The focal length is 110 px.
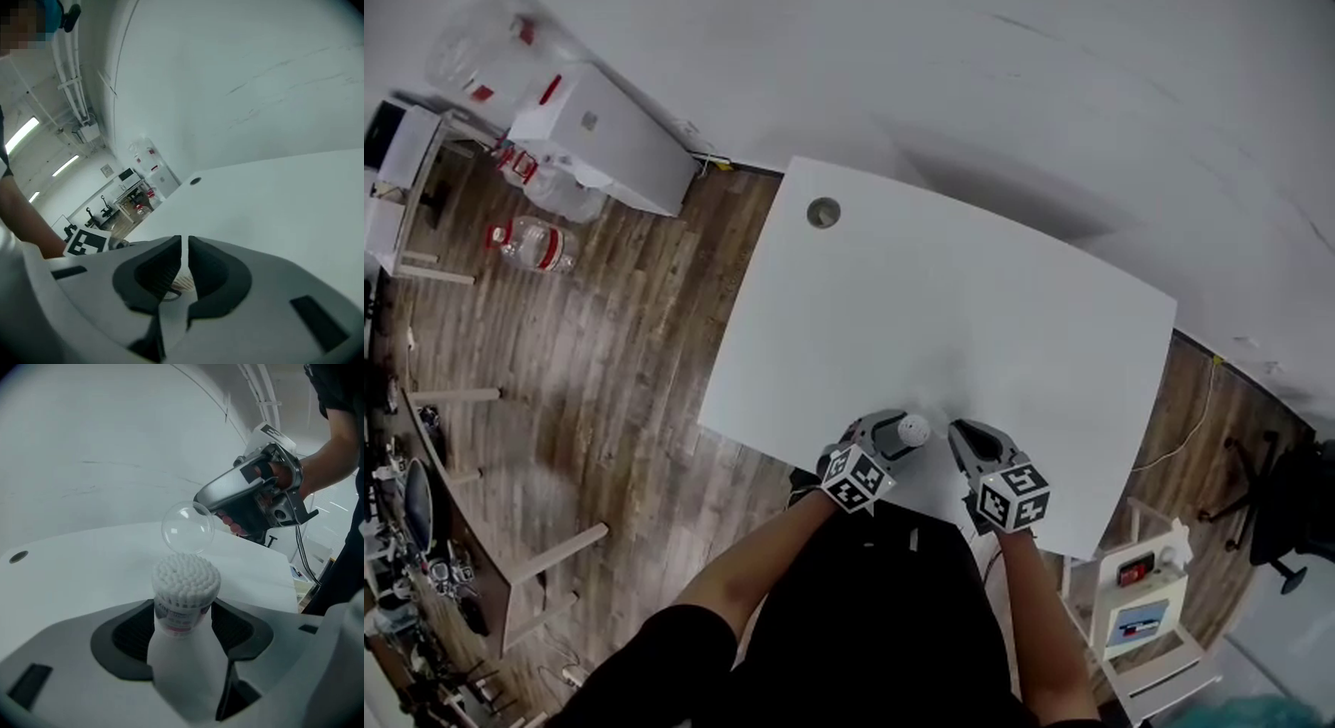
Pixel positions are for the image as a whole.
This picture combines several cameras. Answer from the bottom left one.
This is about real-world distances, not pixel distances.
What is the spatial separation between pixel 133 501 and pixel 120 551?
1.530 feet

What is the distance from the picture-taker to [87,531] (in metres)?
0.321

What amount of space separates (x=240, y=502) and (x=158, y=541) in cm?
26.5

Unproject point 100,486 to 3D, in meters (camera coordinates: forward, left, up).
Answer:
(0.438, 0.423, 0.310)

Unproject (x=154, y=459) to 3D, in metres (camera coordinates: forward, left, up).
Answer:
(0.567, 0.175, 0.553)

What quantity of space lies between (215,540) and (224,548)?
63 millimetres

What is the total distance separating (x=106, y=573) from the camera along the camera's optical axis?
178 mm

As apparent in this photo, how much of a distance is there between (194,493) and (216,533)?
0.599 meters

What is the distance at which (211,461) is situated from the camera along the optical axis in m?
0.902

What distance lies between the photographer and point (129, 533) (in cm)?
35.9

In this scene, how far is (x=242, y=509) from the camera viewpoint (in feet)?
0.468

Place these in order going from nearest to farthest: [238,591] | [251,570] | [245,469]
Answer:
[245,469]
[238,591]
[251,570]

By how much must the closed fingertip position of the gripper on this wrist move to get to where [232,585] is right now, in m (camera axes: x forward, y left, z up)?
(0.107, -0.104, -0.033)

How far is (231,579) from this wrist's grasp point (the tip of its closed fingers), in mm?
163

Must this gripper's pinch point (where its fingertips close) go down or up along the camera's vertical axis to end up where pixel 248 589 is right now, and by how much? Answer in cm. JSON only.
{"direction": "down", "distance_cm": 4.4}

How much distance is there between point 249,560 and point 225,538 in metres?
0.157

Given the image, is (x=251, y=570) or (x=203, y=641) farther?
(x=251, y=570)

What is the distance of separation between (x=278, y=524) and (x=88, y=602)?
1.025ft

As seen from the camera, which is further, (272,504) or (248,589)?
(248,589)

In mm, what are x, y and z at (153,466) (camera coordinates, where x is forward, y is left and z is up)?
(581, 184, 511)

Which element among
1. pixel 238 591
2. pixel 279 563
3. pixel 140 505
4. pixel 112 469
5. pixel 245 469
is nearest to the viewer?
pixel 245 469

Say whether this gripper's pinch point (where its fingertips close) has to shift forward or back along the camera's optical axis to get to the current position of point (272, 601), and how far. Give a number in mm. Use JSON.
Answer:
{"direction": "forward", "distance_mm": 70}

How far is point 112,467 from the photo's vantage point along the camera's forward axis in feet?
1.432

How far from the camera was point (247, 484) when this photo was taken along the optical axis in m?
0.092

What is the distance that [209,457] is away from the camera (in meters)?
0.862

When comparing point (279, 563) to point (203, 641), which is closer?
point (203, 641)

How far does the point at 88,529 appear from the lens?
1.546 ft
